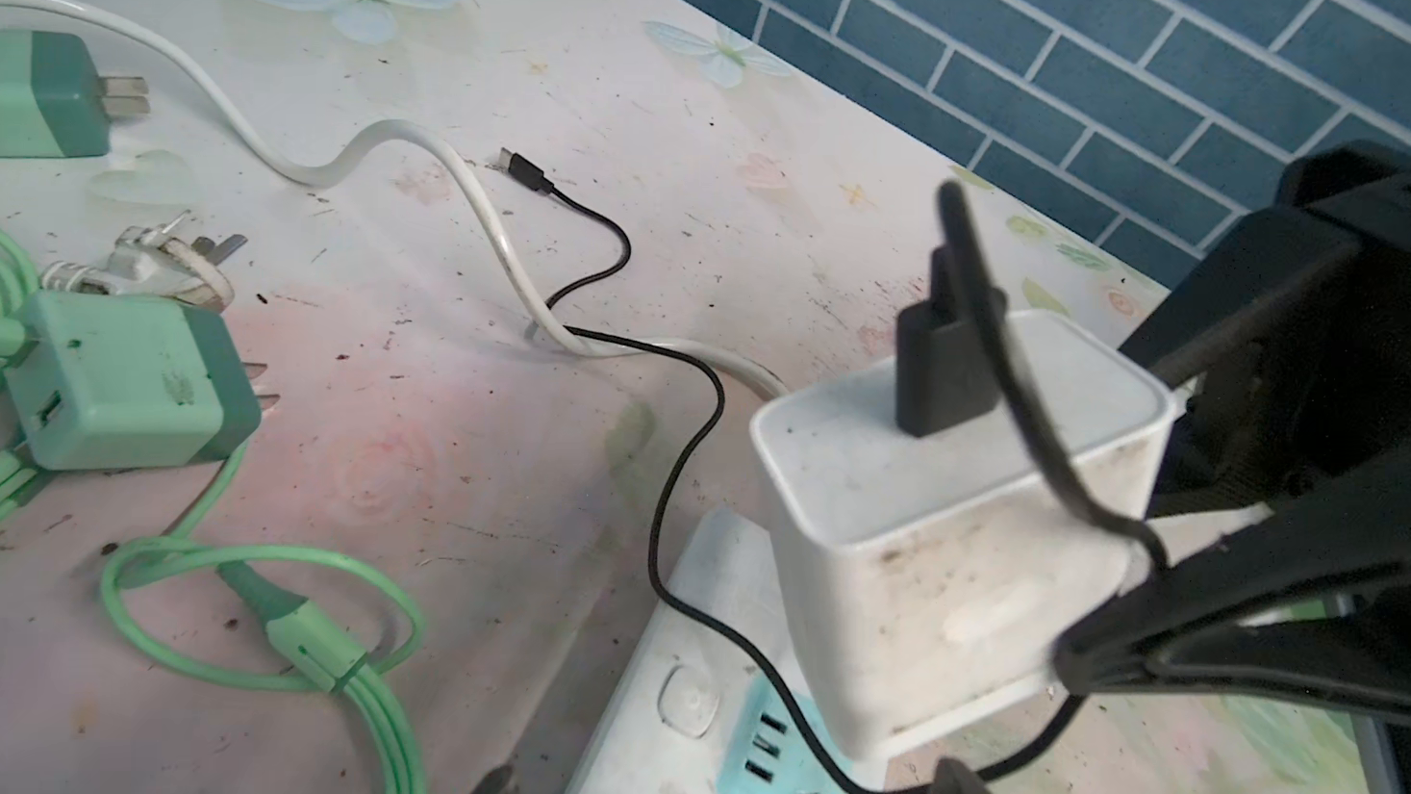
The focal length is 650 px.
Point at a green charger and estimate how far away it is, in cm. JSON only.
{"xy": [6, 91], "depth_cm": 23.0}
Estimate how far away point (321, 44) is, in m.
0.34
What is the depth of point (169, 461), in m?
0.19
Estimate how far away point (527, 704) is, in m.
0.20
